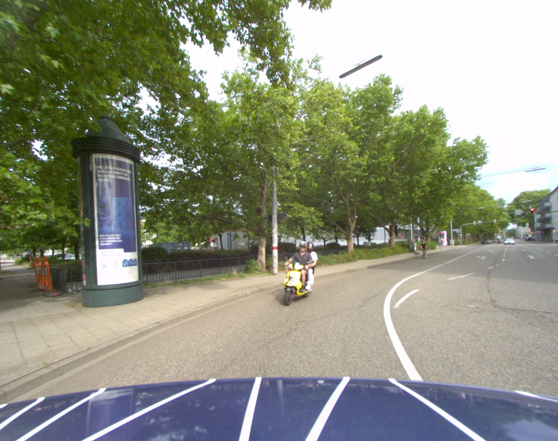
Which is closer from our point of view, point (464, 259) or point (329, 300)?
point (329, 300)

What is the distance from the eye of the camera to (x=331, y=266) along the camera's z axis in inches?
735

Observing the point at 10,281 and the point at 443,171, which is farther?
the point at 443,171

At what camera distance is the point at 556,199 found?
66.4m

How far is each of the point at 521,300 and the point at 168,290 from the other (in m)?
11.1

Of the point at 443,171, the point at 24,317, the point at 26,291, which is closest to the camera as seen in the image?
the point at 24,317

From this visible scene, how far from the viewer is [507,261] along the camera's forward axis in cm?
1972

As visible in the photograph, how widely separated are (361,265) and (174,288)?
1381 cm

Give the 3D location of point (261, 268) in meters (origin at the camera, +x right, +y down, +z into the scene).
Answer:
(-1.02, 2.71, 14.29)

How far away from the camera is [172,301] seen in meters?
7.51

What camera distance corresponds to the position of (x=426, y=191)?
29.1m

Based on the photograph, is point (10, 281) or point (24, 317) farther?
point (10, 281)

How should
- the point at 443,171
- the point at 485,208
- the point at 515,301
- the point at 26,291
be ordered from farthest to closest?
the point at 485,208
the point at 443,171
the point at 26,291
the point at 515,301

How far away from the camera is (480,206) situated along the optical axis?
69163 mm

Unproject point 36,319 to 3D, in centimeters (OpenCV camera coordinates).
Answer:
(-583, 236, 559)

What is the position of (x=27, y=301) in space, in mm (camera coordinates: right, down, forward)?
(-8781, 2790, 8181)

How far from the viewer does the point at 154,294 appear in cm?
854

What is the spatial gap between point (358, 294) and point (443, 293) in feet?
8.59

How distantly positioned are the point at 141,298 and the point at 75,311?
171cm

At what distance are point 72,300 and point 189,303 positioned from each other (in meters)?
4.54

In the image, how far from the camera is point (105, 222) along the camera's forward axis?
6.36 m

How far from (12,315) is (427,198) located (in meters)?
38.1

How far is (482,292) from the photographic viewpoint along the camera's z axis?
8.77m
